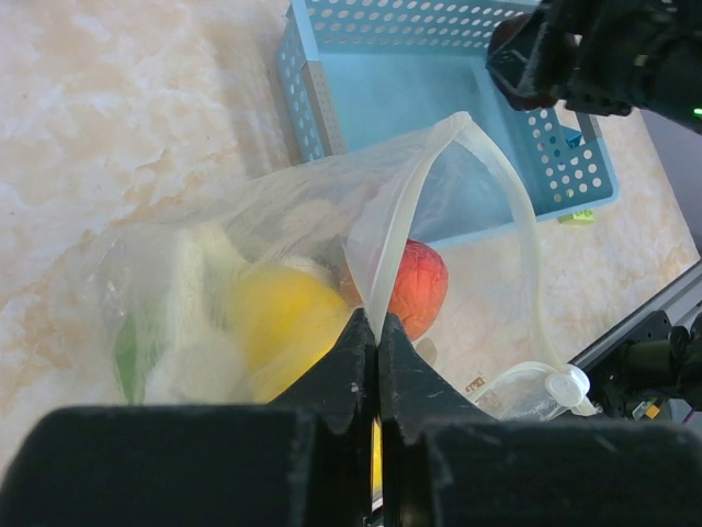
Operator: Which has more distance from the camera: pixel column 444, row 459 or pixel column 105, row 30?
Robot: That's pixel column 105, row 30.
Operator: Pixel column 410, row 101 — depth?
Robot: 0.461 metres.
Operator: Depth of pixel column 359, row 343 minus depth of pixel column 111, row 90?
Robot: I'd say -0.231 metres.
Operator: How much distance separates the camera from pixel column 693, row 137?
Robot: 0.635 metres from the camera.
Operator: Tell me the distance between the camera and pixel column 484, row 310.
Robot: I'd estimate 0.453 metres.
